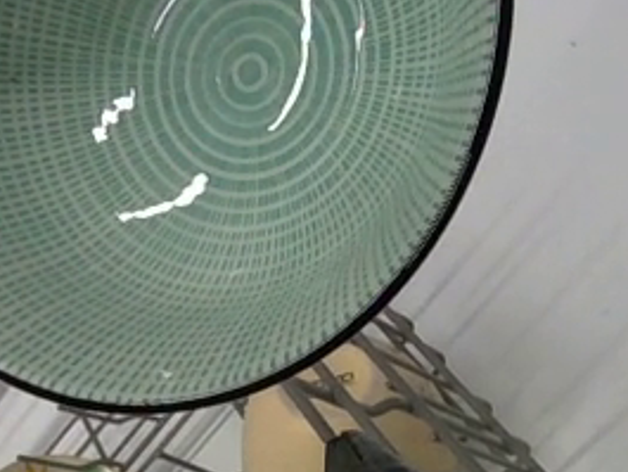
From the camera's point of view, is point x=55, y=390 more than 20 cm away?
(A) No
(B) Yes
A
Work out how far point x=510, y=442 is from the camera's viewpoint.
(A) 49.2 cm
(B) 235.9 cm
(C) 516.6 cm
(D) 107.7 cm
A
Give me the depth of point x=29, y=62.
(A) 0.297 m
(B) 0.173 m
B
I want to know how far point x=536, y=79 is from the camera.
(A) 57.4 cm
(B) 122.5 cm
A
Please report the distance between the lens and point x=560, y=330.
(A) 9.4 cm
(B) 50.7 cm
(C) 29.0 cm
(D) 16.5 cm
B
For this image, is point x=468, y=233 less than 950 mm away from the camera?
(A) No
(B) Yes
B
